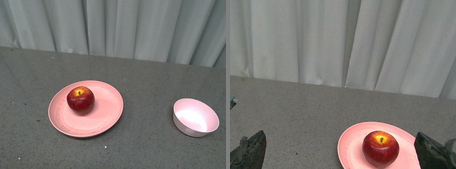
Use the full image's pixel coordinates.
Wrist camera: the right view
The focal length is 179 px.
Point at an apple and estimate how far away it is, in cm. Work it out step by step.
Pixel: (380, 149)
Edges: (367, 161), (392, 135)
Apparent size = √((392 − 367)² + (161 − 135)²) = 36 px
Physical size ≈ 8.2 cm
Distance from the camera = focal length × physical size / apparent size = 179 × 8.2 / 36 = 40.8 cm
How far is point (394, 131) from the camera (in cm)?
51.0
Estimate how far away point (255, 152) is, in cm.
8.4
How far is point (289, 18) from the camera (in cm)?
64.9
